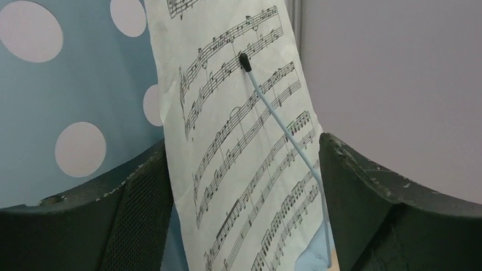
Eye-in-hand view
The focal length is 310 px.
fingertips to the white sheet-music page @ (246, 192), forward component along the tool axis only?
Approx. 10 mm.

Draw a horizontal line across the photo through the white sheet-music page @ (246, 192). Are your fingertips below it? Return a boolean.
False.

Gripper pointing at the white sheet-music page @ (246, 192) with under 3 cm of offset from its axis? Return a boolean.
false

